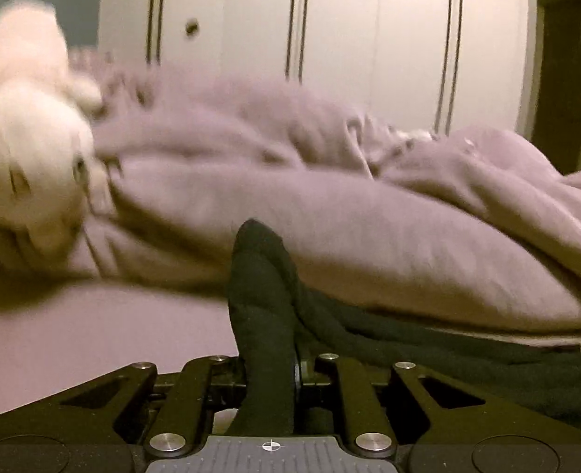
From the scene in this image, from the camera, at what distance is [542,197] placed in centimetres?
34.0

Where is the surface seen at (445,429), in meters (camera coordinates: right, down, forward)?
(0.033, 0.040, 0.060)

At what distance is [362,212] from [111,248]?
27.6 centimetres

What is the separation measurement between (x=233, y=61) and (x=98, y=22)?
3.044 ft

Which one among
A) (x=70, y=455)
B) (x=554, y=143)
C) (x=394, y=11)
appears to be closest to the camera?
(x=70, y=455)

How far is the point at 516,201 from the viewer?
335mm

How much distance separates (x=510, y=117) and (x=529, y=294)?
1.733 metres

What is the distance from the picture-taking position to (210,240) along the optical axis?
331 mm

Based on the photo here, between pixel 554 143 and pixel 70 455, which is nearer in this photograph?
pixel 70 455

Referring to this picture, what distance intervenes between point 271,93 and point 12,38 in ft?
1.527

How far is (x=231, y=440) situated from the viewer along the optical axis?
2.37 inches

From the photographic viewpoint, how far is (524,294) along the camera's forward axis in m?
0.316

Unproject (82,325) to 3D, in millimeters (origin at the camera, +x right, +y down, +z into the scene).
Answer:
(-217, 90, 309)

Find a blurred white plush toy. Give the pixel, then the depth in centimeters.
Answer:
(20, 143), 24.9 centimeters

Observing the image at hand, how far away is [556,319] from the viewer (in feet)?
1.029

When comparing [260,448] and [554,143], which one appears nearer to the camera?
[260,448]

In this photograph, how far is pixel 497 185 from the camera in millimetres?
350

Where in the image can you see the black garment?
(264,301)

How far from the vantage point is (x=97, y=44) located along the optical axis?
1.646 metres

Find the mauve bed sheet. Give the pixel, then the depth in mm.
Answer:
[35,348], 266 mm
